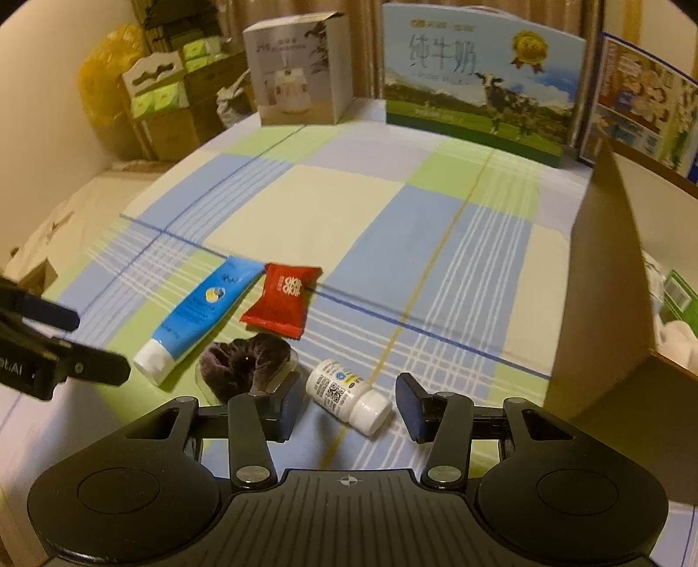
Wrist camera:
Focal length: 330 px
From the image, estimate how long the white pill bottle really is.

4.9 centimeters.

Could you figure out which of the red sachet and the box near 299,58 is farther away?

The box is the more distant one.

width of the white pill bottle?

Something like 2.6 centimeters.

Give me the depth of the white pill bottle.

Looks like 17.5 centimeters.

